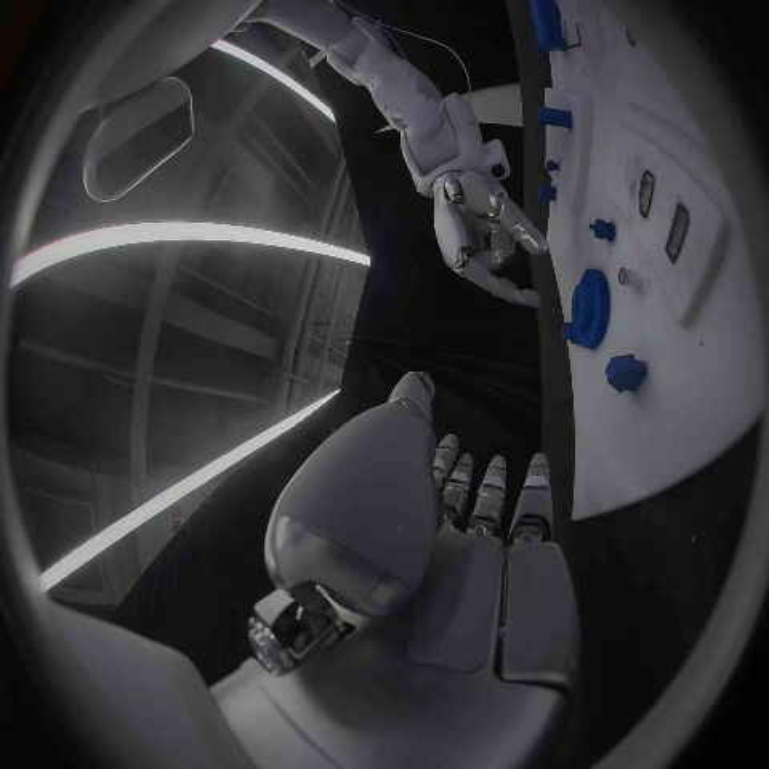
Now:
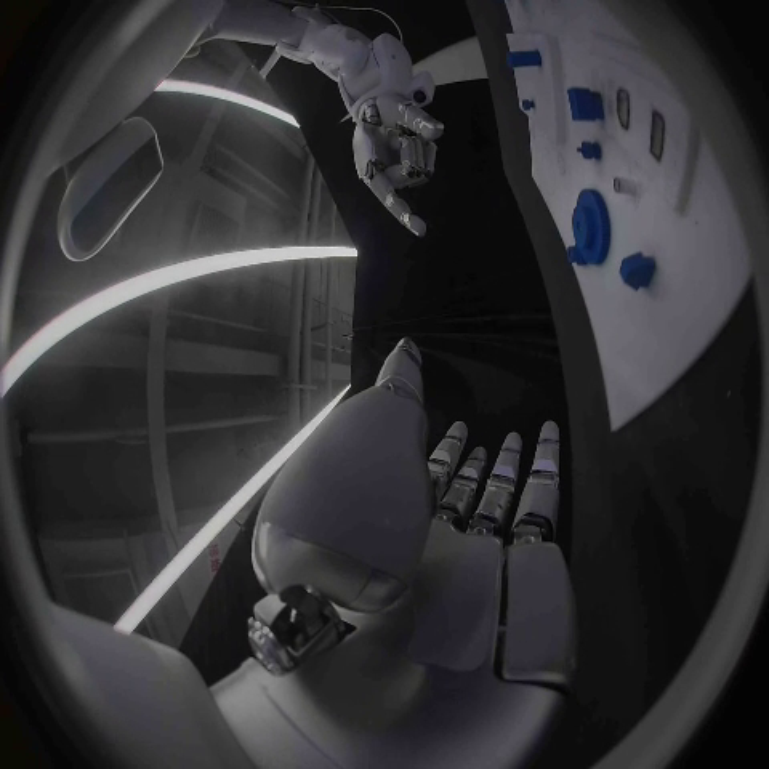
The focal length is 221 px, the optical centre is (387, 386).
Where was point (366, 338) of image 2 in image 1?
[362, 349]
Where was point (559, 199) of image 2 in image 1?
[566, 270]
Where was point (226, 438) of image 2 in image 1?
[210, 405]
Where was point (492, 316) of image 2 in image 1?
[488, 362]
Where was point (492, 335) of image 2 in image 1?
[485, 380]
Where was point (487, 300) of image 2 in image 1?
[487, 345]
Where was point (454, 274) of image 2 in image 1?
[459, 311]
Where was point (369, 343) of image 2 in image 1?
[364, 355]
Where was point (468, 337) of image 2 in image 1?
[461, 376]
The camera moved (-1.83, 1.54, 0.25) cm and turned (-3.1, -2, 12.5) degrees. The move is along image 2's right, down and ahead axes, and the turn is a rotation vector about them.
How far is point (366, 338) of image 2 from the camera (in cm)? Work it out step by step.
Same point in image 1: (362, 349)
Lens distortion: too large to triangulate
Depth ≈ 139.8 cm
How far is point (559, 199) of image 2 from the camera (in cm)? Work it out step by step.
Same point in image 1: (566, 270)
Lens distortion: too large to triangulate
Depth ≈ 16.9 cm
